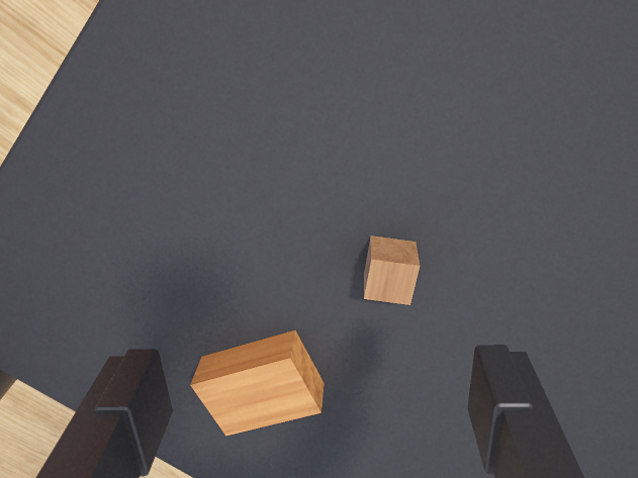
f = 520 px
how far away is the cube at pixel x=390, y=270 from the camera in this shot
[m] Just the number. 0.210
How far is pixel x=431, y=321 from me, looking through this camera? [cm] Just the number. 24.6
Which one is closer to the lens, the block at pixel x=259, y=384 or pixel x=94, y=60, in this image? pixel x=94, y=60
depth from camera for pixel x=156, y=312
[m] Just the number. 0.256
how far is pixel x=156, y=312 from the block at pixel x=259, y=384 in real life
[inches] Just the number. 2.4
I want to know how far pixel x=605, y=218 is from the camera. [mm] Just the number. 213
